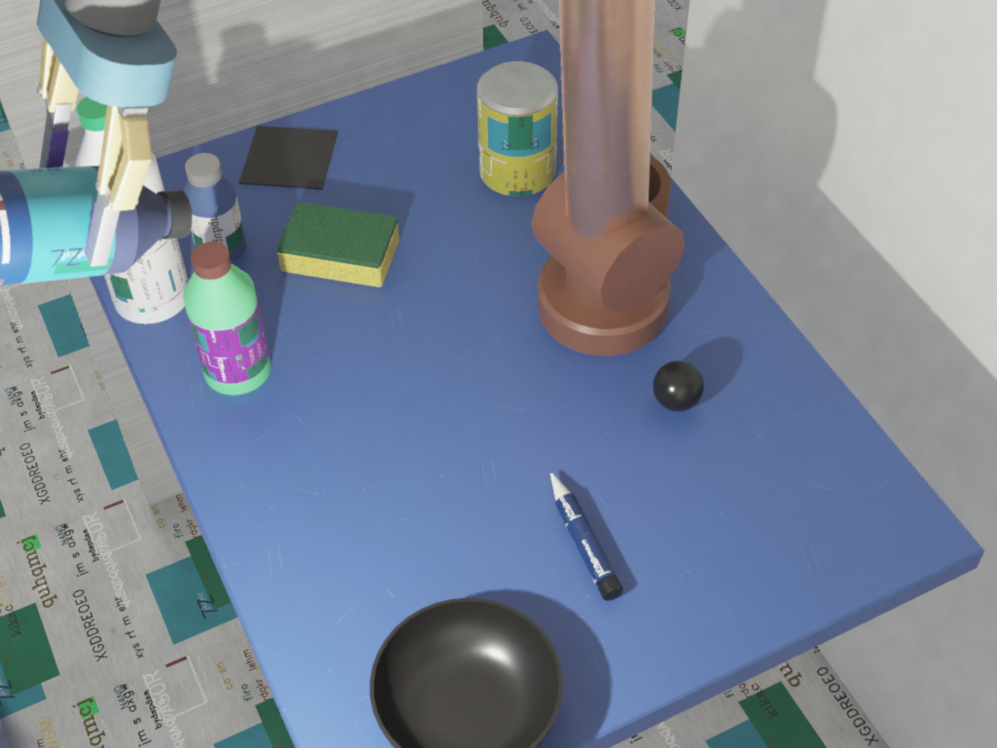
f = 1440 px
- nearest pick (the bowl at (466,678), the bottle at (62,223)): The bottle
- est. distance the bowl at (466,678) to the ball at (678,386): 30.1 centimetres
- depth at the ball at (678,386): 118.2 centimetres
